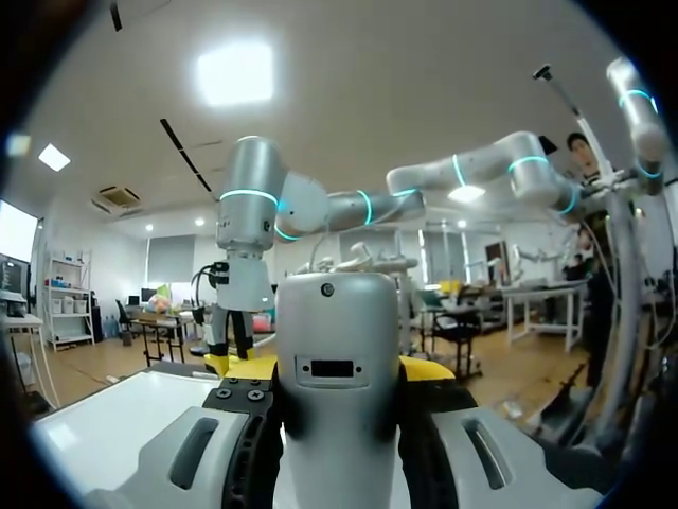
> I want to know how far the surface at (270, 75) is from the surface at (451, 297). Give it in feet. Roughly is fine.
16
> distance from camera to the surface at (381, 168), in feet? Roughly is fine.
10
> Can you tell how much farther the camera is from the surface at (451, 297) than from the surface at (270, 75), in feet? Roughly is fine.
10
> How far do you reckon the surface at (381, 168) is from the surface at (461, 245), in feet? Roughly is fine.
11
